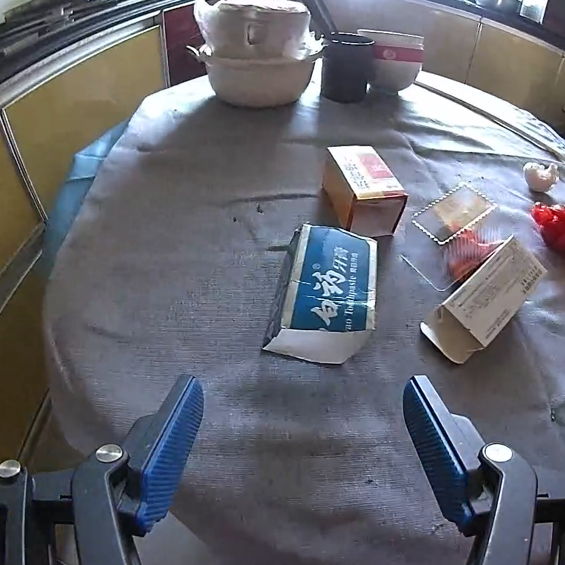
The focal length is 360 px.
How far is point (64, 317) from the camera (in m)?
0.24
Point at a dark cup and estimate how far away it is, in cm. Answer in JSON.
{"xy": [348, 54], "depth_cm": 45.9}
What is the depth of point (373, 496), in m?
0.18
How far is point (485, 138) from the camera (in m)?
0.49
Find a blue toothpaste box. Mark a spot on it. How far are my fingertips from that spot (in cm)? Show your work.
Where the fingertips would meet: at (299, 383), depth ≈ 13.1 cm
Blue toothpaste box: at (325, 299), depth ≈ 22.4 cm
Forward = object depth - fingertip depth = 22.4 - 13.1 = 9.3 cm
Right of the fingertips ≈ 1.6 cm
Down from the fingertips ≈ -2.8 cm
Total distance = √(forward² + right² + down²) = √(9.3² + 1.6² + (-2.8)²) = 9.8 cm
